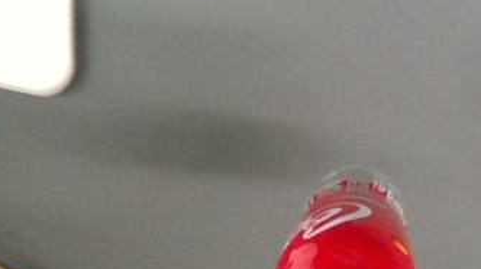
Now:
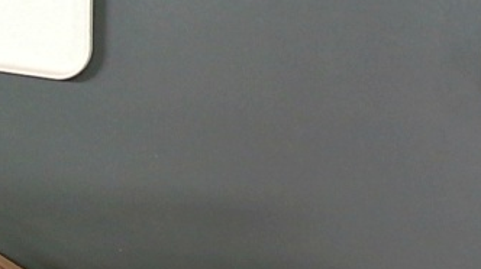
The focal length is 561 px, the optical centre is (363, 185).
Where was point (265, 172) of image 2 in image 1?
[260, 199]
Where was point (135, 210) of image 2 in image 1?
[122, 224]
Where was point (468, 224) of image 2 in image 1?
[464, 261]
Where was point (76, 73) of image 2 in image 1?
[54, 85]
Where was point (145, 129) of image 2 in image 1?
[132, 147]
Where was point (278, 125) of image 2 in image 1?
[275, 153]
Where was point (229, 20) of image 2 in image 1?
[225, 42]
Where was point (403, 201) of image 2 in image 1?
hidden
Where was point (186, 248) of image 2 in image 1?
[175, 263]
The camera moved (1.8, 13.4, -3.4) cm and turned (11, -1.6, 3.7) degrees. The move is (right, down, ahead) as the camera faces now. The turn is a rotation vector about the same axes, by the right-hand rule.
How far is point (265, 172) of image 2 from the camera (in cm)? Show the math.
Match in image 1: (260, 199)
Lens distortion: small
Without the rotation = (260, 199) rotated by (-11, 1.6, -3.7) degrees = (278, 315)
Disparity in y = 315 - 172 = 143 px
Pixels from centre = 315 - 185 = 130 px
Depth = (focal length * move down - pixels from centre * move ahead) / disparity = (561 * 13.4 - 130 * (-3.4)) / 143 = (7517.4 - (-442)) / 143 = 7959.4 / 143 = 55.7 cm
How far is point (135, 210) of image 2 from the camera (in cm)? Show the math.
Match in image 1: (122, 224)
Lens distortion: small
Without the rotation = (122, 224) rotated by (-11, 1.6, -3.7) degrees = (139, 350)
Disparity in y = 350 - 210 = 140 px
Pixels from centre = 350 - 185 = 165 px
Depth = (focal length * move down - pixels from centre * move ahead) / disparity = (561 * 13.4 - 165 * (-3.4)) / 140 = (7517.4 - (-561)) / 140 = 8078.4 / 140 = 57.7 cm
